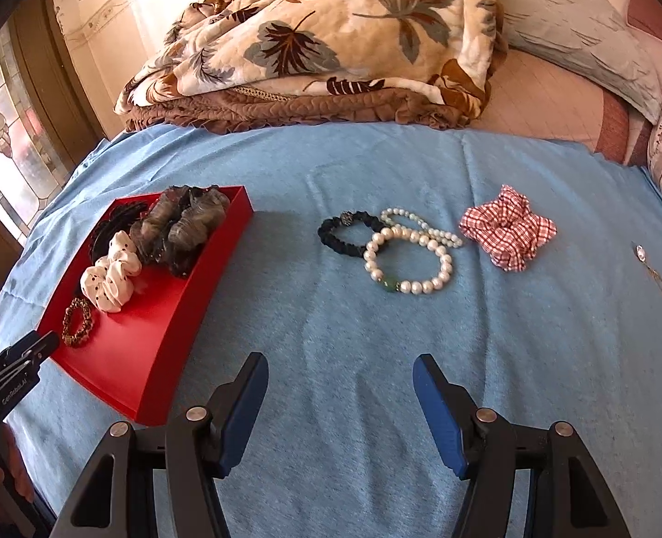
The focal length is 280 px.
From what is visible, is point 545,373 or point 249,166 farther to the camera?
point 249,166

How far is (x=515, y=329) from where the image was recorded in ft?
0.585

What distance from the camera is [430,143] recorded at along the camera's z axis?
0.339 metres

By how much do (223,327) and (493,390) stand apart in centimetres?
21.0

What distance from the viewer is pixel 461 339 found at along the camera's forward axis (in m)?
0.183

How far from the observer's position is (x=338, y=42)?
298 mm

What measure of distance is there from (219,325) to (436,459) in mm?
190

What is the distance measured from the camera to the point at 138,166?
0.416m

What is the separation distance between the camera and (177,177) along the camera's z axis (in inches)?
14.44

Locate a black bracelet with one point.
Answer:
(345,232)

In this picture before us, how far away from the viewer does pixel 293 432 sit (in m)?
0.161

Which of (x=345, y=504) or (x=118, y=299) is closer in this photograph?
(x=345, y=504)

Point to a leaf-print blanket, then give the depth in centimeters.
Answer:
(327, 43), 30.0 centimeters

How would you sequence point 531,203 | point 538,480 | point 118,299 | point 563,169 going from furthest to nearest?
point 563,169, point 531,203, point 118,299, point 538,480

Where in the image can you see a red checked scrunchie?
(507, 232)

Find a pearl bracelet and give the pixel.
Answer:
[410,260]

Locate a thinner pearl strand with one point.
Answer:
[421,226]

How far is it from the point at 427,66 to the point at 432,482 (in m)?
0.484

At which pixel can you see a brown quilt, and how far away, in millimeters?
(276, 112), 409 millimeters

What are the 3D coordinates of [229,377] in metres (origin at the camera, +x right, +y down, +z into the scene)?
(-0.075, 0.079, 0.189)

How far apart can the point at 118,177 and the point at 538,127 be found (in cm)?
76.3

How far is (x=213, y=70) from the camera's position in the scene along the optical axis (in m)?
0.353

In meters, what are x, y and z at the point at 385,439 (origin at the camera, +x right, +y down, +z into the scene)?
(0.033, 0.105, 0.151)
